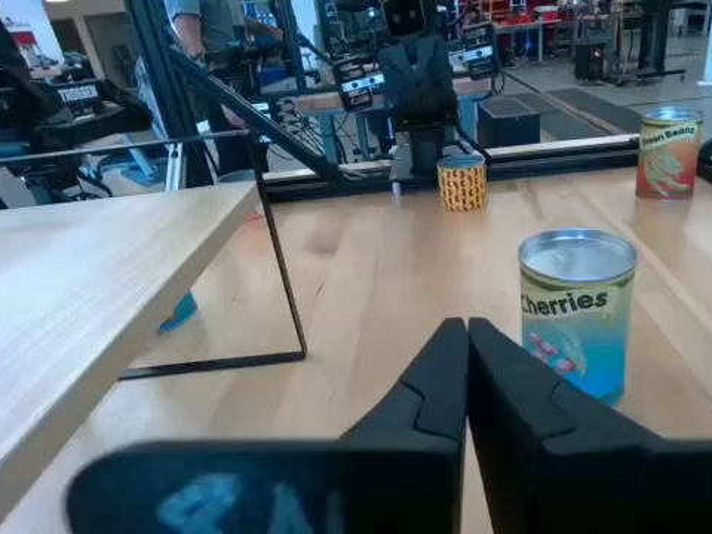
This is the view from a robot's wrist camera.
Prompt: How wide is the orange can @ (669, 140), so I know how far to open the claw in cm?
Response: Close to 6.6 cm.

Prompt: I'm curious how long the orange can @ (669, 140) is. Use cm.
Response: Best guess, 11.1 cm.

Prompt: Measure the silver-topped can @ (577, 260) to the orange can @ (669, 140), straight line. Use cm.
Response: Straight line: 37.8 cm.

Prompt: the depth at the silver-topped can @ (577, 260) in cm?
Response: Looks like 28.3 cm.

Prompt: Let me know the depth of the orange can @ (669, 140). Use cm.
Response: The orange can @ (669, 140) sits about 56.6 cm away.

